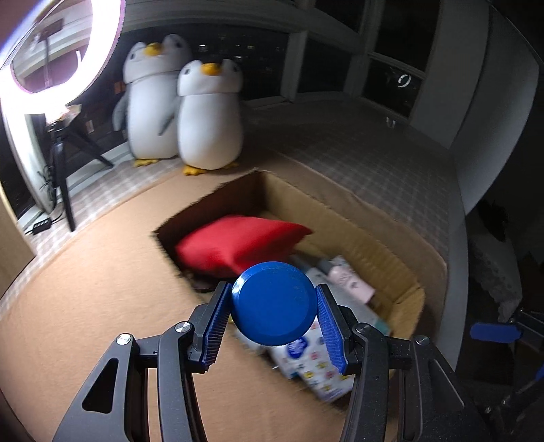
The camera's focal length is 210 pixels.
> Quick check: width of the round blue lid-like disc? Measure in cm. A rough figure will do.
5
> Estimate the camera's range to the cardboard box. Measure in cm. A rough figure will do.
30
